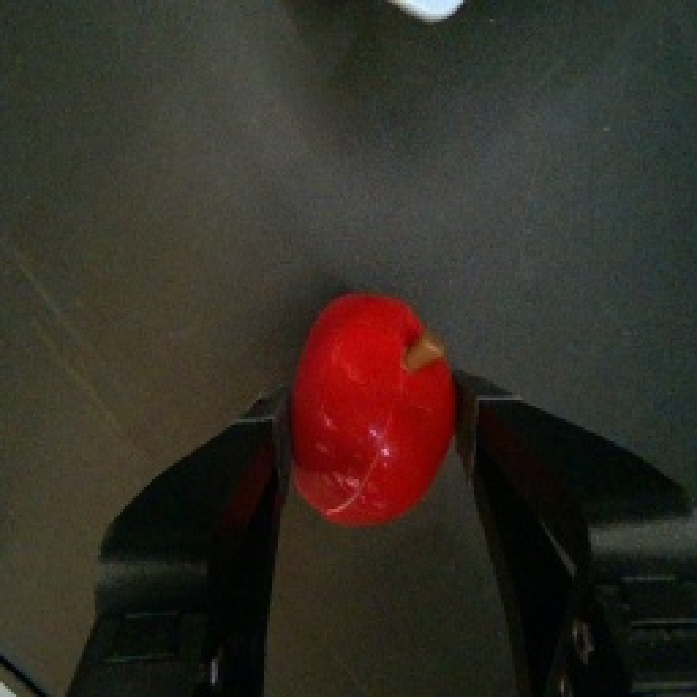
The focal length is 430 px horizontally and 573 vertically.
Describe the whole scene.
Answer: A black two-fingered gripper holds a shiny red toy-like fruit with a short brown stem. Behind it is a dark grey surface with some light scratches. Part of a white object shows at the top edge.
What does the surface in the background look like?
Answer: It is a plain, dark grey surface with a few faint scratches.
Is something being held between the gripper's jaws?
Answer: Yes, it is.
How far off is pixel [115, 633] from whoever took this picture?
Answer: Looks like 2.7 inches.
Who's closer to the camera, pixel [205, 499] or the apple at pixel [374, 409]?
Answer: Pixel [205, 499] sits closer.
